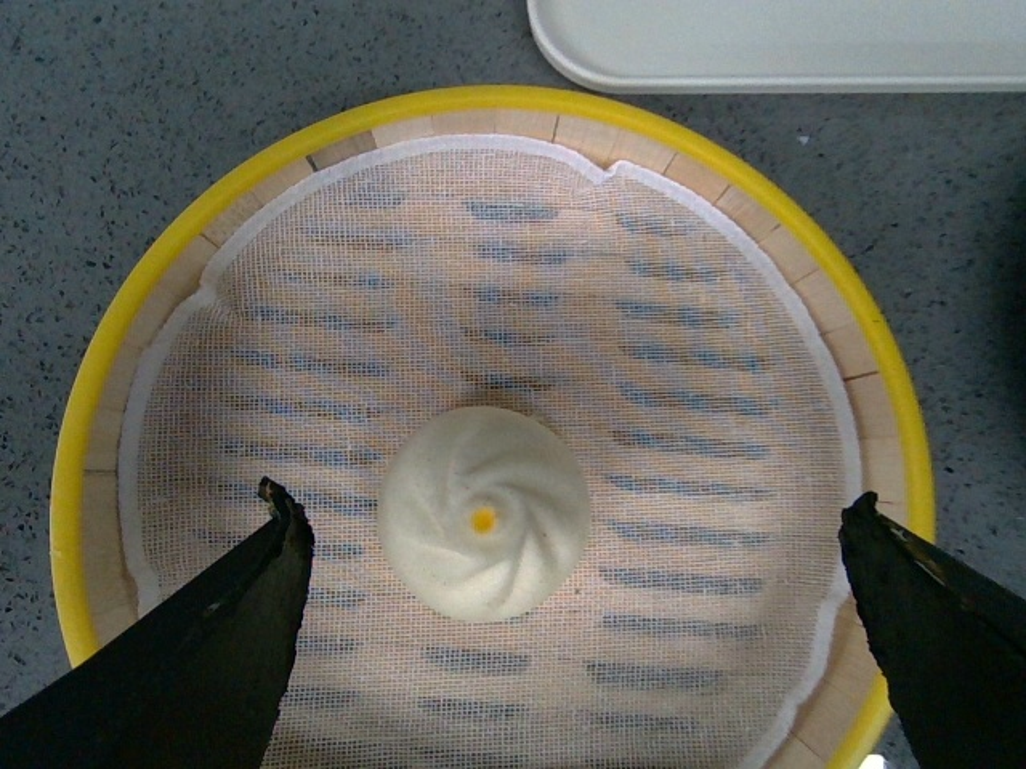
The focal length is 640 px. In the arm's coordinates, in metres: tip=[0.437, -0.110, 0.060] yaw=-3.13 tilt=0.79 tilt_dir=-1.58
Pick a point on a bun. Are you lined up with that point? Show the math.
Bun: at (483, 534)
Where the gripper would land, going straight down: (547, 531)
Gap right in the picture ≈ -0.015 m
Gap up in the picture ≈ -0.002 m
Picture right, in the arm's axes = (cos(yaw), sin(yaw)) = (cos(-3.13), sin(-3.13)) = (-1.000, -0.012)
Picture up, in the arm's axes = (-sin(yaw), cos(yaw)) = (0.012, -1.000)
Move = gap right × picture right + gap up × picture up = -0.015 × (-1.000, -0.012) + (-0.002) × (0.012, -1.000) = (0.015, 0.002) m
Target = tip + move = (0.437, -0.110) + (0.015, 0.002) = (0.452, -0.108) m
Length of the move = √(0.015² + 0.002²) = 0.015 m
Lined up (within 0.02 m)? 0.015 < 0.02, so yes
